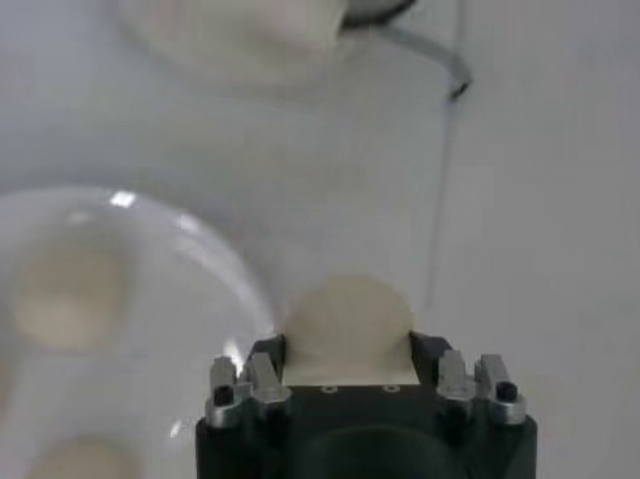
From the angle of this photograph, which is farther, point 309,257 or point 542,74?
point 542,74

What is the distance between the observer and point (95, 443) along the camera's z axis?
34.7 centimetres

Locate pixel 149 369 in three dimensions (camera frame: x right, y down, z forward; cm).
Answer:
(-14.6, 11.1, 36.8)

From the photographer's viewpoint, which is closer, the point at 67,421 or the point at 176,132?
the point at 67,421

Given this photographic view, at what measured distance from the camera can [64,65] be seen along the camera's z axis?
0.36 m

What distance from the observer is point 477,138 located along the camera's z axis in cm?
55.3

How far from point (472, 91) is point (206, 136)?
0.35 meters

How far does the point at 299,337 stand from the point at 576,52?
62.7 cm

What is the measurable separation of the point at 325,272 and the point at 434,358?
272 mm

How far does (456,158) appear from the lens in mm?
539

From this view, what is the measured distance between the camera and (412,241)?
1.677 feet

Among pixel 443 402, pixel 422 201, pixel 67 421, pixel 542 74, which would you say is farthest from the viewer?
pixel 542 74

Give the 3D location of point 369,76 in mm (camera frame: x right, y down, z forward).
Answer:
(57, -189, 499)

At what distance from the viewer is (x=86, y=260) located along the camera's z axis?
34.9cm

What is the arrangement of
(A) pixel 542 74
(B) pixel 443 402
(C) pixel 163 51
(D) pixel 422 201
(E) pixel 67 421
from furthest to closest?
1. (A) pixel 542 74
2. (D) pixel 422 201
3. (C) pixel 163 51
4. (E) pixel 67 421
5. (B) pixel 443 402

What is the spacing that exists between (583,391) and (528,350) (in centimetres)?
12.2

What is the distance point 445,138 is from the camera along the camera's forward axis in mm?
541

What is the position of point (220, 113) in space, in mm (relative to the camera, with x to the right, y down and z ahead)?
(-95, -121, 417)

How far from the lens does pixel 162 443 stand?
369mm

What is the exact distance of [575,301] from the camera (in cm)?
60.5

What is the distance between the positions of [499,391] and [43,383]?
33.9cm

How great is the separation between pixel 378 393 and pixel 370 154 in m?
0.37
